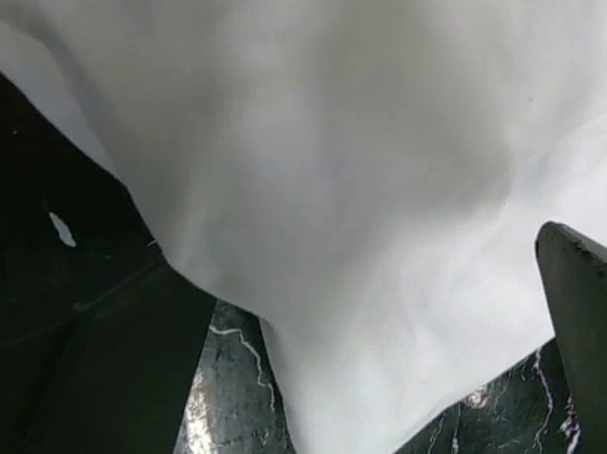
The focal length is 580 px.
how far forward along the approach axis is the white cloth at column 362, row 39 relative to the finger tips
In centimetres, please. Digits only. 3
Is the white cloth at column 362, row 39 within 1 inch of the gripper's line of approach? Nope
